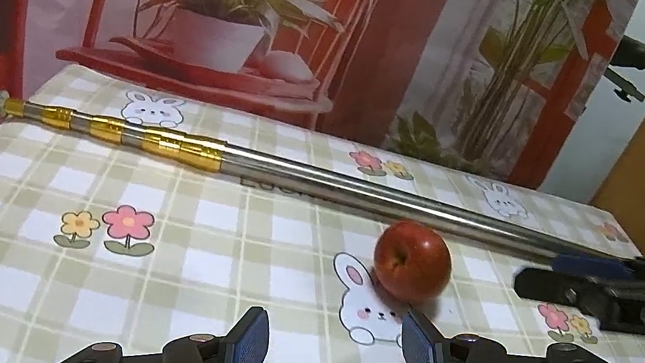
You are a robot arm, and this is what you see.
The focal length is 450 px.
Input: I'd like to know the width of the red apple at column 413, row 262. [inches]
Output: 2.5
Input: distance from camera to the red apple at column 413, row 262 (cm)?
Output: 33.3
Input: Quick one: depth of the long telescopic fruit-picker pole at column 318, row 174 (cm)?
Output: 42.3
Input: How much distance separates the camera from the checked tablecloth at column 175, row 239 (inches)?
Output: 12.9
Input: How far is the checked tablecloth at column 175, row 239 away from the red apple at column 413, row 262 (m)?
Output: 0.183
